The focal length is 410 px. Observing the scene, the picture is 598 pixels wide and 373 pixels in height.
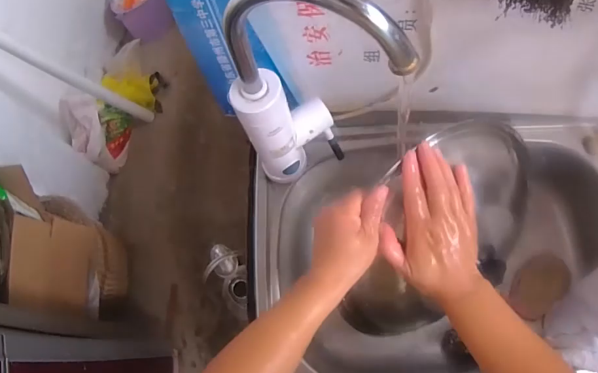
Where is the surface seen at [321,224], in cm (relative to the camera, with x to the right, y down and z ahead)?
(2.1, 3.7, 38.6)

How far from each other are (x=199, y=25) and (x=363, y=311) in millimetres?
376

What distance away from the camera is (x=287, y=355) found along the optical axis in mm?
359

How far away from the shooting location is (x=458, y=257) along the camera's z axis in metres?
0.365

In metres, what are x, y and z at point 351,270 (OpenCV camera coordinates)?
(0.047, 0.078, 0.369)

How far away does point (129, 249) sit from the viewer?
4.656ft

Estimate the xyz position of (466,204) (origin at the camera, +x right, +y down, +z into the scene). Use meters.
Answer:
(0.166, 0.019, 0.378)

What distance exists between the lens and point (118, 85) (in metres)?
1.600

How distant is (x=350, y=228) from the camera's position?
370mm

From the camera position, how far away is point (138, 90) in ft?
5.275

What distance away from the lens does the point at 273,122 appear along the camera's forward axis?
0.394 m

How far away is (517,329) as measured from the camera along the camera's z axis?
1.008 ft

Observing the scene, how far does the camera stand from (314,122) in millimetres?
457

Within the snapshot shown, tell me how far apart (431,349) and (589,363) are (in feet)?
0.825
